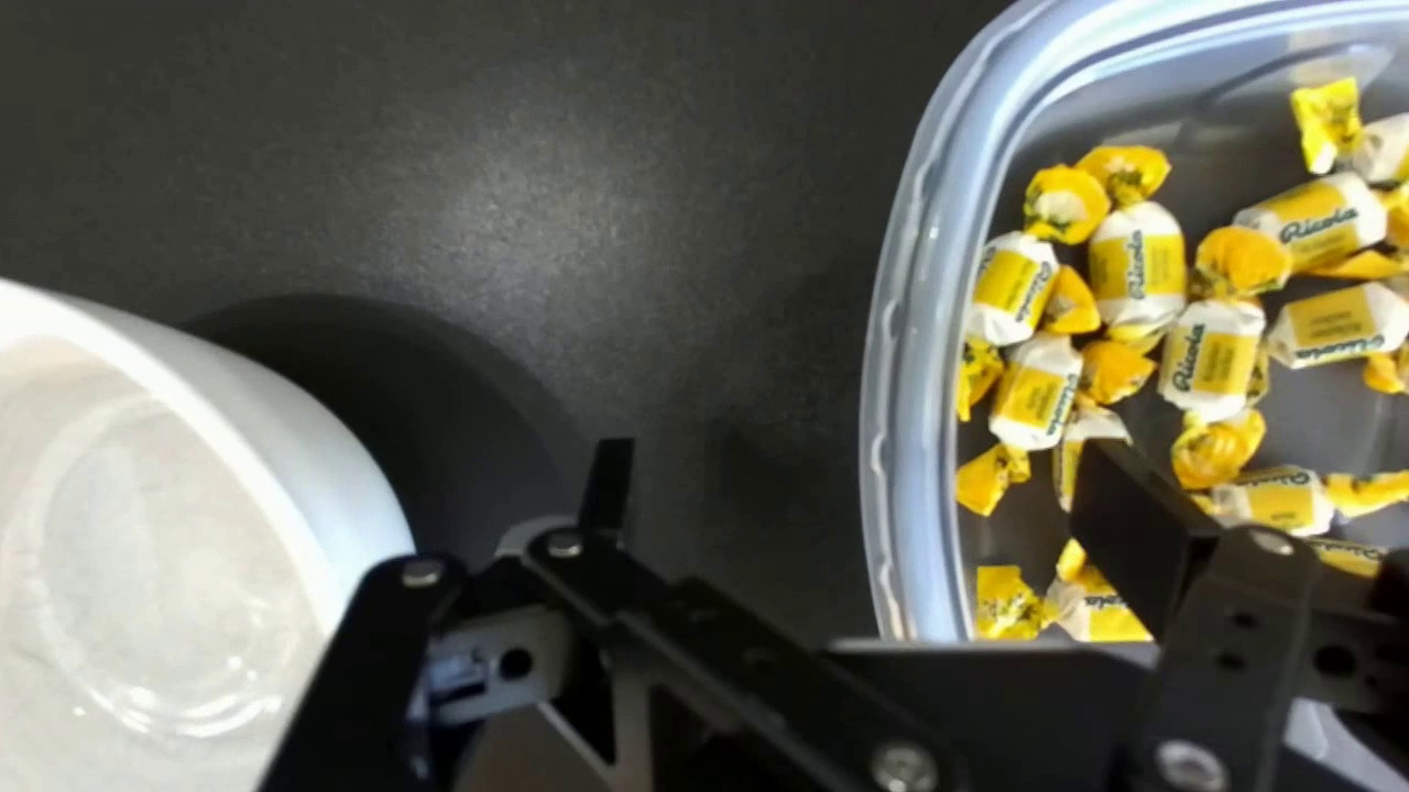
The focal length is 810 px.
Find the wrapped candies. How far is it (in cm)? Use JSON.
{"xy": [1139, 263], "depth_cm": 18.6}
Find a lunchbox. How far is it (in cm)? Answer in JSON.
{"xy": [908, 362], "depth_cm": 16.5}
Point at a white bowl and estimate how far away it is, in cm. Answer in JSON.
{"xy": [319, 458], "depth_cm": 15.2}
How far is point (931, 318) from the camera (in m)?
0.162
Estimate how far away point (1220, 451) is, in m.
0.193
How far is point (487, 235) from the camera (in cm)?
20.5
